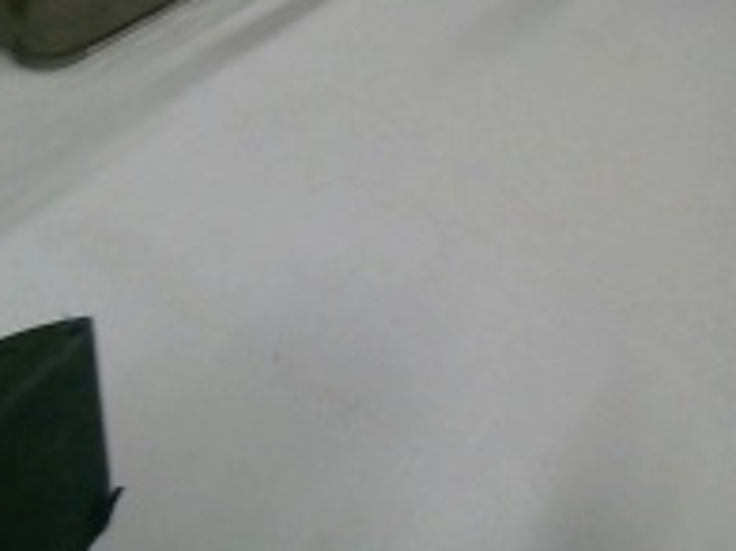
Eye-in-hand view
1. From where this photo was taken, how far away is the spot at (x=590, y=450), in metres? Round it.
Around 0.16 m.
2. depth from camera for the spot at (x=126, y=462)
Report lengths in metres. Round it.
Around 0.14 m.
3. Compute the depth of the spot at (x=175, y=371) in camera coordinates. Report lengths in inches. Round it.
Around 6 in.
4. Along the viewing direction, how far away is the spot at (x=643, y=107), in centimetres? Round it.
Around 24 cm.
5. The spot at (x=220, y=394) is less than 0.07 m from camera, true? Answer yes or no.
No.
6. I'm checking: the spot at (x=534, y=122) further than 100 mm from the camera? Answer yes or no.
Yes.
